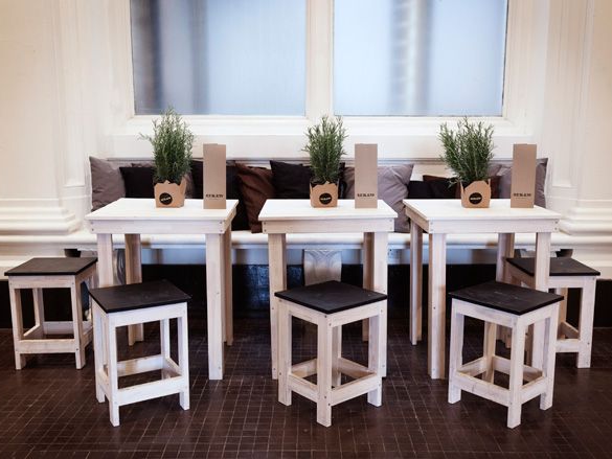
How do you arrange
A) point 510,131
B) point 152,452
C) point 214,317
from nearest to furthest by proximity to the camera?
point 152,452 < point 214,317 < point 510,131

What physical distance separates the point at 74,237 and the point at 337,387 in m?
2.05

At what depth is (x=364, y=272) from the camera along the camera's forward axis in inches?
141

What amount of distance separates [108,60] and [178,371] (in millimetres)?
2592

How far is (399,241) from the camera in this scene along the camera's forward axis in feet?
12.5

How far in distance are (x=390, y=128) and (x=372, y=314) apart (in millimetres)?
2182

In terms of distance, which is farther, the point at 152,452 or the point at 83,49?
the point at 83,49

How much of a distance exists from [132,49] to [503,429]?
12.0 ft

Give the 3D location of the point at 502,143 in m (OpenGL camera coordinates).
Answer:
(1.41, 0.62, -4.32)

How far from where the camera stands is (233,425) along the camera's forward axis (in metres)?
2.58

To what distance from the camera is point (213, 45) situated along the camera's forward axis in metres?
4.54

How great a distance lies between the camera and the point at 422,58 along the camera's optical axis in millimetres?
4550

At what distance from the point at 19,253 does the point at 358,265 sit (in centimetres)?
215

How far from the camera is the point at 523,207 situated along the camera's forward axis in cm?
316

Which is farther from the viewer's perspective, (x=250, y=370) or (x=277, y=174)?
(x=277, y=174)

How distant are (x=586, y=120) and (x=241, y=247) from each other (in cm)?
233

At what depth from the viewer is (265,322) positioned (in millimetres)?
3881

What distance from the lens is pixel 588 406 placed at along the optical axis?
273cm

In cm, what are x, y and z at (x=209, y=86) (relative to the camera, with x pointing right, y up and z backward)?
(-73, 108, -457)

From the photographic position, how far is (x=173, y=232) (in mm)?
2953

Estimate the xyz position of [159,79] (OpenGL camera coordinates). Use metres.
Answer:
(-1.10, 1.13, -4.58)

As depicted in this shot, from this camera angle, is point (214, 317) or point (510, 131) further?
point (510, 131)

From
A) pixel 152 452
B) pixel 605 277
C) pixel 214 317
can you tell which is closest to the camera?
pixel 152 452
